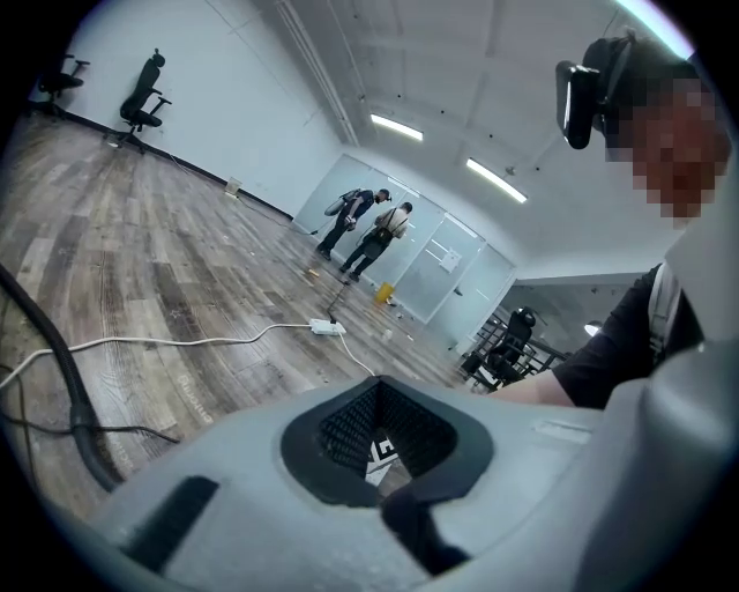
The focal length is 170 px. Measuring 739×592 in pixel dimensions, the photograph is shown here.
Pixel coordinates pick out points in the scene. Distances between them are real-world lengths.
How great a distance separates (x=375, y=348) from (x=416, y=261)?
3.04m

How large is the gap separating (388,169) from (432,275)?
2.84 metres

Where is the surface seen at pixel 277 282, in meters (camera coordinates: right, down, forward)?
(-0.614, -0.058, 1.013)

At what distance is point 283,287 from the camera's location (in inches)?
40.05

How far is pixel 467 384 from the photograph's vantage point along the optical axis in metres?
1.84

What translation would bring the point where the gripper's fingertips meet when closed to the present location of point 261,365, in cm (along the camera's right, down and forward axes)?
(-37.0, 18.1, 36.4)

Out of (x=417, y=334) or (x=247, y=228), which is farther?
(x=417, y=334)

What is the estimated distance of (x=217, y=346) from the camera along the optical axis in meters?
0.41

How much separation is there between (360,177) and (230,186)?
2.96m

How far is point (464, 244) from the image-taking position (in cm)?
365.9

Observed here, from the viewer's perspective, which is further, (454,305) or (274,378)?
(454,305)

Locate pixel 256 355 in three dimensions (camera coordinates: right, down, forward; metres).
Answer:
(-0.391, 0.210, 0.494)

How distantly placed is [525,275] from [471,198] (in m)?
2.18

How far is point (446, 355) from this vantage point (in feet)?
8.07

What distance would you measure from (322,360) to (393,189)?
422.3 cm

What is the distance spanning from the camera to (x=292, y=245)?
80.98 inches

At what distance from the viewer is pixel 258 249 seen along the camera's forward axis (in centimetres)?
122.6

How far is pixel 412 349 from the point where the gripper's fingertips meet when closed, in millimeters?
1673

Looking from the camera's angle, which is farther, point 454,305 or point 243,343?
point 454,305

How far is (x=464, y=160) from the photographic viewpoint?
3.21 metres

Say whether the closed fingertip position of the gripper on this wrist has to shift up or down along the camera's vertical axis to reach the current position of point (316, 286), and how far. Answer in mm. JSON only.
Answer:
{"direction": "up", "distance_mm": 103}

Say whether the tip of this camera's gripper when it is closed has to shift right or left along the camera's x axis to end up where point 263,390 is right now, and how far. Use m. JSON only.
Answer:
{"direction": "left", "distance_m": 0.327}

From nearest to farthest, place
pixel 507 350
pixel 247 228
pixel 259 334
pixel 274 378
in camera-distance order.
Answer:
pixel 274 378
pixel 259 334
pixel 247 228
pixel 507 350

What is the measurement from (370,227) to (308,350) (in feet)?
11.73

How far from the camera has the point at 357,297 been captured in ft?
6.60

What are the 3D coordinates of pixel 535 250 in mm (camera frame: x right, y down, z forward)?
(3835, -1004, 3304)

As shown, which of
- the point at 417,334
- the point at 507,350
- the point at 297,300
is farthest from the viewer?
the point at 417,334
